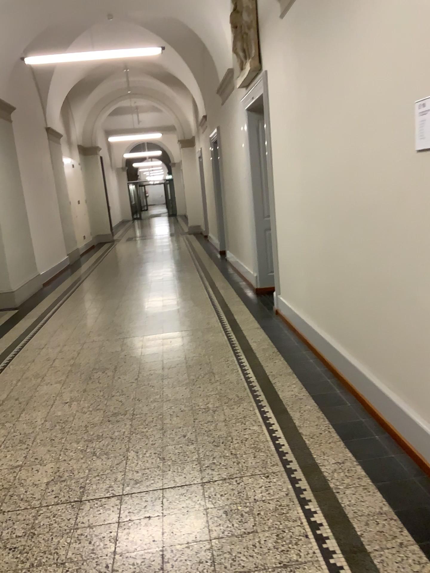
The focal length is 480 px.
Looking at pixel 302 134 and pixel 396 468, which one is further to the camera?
pixel 302 134

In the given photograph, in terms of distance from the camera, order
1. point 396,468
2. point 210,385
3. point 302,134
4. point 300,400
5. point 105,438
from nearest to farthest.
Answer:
point 396,468, point 105,438, point 300,400, point 210,385, point 302,134

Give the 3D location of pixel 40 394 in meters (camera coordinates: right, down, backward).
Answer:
(-1.32, 0.86, -3.63)

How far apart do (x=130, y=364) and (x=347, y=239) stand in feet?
6.77

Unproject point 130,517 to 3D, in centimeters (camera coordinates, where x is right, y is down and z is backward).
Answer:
(-38, 107, -216)

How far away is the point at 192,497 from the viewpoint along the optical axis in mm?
2256

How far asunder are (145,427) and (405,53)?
247cm

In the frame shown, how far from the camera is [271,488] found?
2.27 metres

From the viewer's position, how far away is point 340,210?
3.24 m

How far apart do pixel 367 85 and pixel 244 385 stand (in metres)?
2.11

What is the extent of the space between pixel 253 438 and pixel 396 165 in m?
1.67

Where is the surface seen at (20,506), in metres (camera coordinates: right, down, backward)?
(-0.94, 1.10, -2.32)

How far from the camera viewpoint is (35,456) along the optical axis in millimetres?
2754

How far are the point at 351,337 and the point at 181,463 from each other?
145 cm

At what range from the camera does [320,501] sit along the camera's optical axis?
2141mm

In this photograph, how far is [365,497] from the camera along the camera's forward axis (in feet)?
7.04

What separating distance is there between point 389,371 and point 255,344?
5.30 ft

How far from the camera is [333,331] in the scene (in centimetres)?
364

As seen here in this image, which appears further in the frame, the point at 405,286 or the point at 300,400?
the point at 300,400

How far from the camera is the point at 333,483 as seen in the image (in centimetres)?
226

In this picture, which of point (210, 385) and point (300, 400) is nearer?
point (300, 400)

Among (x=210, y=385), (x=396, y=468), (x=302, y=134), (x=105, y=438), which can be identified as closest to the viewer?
(x=396, y=468)

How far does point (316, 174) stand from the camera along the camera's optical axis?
368 cm
